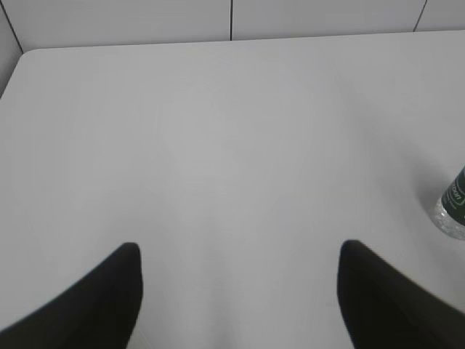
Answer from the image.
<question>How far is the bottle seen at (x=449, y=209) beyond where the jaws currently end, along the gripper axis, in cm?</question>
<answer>Approx. 26.8 cm.</answer>
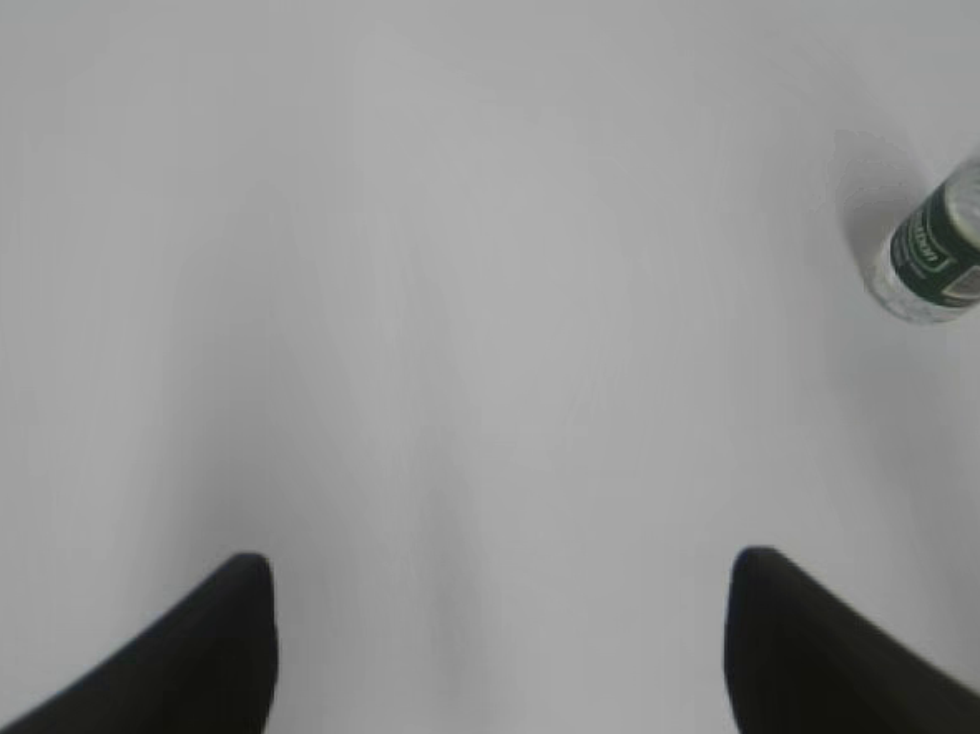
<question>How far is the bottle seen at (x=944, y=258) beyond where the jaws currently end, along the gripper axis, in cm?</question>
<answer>Approx. 32.6 cm.</answer>
